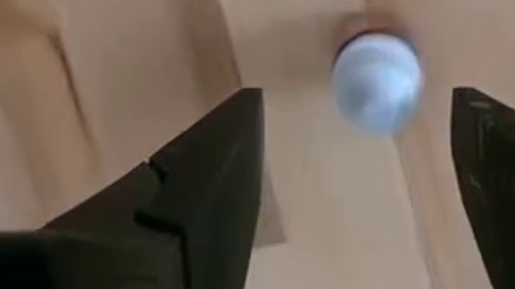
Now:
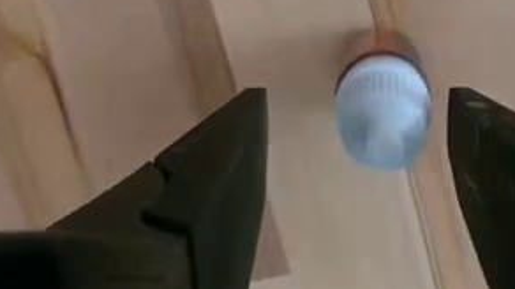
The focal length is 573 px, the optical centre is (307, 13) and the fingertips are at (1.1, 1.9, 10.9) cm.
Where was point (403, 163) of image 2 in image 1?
[393, 125]
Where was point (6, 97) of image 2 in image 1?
[17, 76]
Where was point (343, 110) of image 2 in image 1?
[340, 81]
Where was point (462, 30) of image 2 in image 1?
[450, 12]
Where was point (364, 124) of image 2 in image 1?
[359, 93]
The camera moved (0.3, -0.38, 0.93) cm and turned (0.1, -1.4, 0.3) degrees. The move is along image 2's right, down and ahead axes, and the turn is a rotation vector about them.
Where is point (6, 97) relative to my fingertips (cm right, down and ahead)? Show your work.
Match in image 1: (17, 76)
Lens distortion: small
Without the rotation = (17, 76) rotated by (-0.1, 1.4, -0.3) degrees = (35, 78)
Disparity in x = 35 - 6 = 29 px
Pixels from centre = 35 - 307 = -272 px
Depth = (focal length · move right - pixels from centre · move ahead) / disparity = (573 · 0.3 - (-272) · 0.93) / 29 = (171.9 - (-252.96)) / 29 = 424.86 / 29 = 14.7 cm
Right of the camera = (x - centre x) · depth / focal length = (6 - 307) · 14.7 / 573 = -7.7 cm
Down from the camera = (y - centre y) · depth / focal length = (97 - 13) · 14.7 / 573 = 2.2 cm
Offset = (right, down, depth) - fingertips = (-7.7, 2.2, 14.7) - (1.1, 1.9, 10.9) = (-8.8, 0.3, 3.8) cm
Between the fingers? no
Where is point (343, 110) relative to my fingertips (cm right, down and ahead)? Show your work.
Match in image 1: (340, 81)
Lens distortion: small
Without the rotation = (340, 81) rotated by (-0.1, 1.4, -0.3) degrees = (354, 82)
Disparity in y = 82 - 110 = -28 px
Pixels from centre = 82 - 13 = 69 px
Depth = (focal length · move down - pixels from centre · move ahead) / disparity = (573 · (-0.38) - 69 · 0.93) / (-28) = (-217.74 - 64.17) / (-28) = -281.91 / (-28) = 10.1 cm
Right of the camera = (x - centre x) · depth / focal length = (343 - 307) · 10.1 / 573 = 0.6 cm
Down from the camera = (y - centre y) · depth / focal length = (110 - 13) · 10.1 / 573 = 1.7 cm
Offset = (right, down, depth) - fingertips = (0.6, 1.7, 10.1) - (1.1, 1.9, 10.9) = (-0.5, -0.2, -0.8) cm
Between the fingers? yes
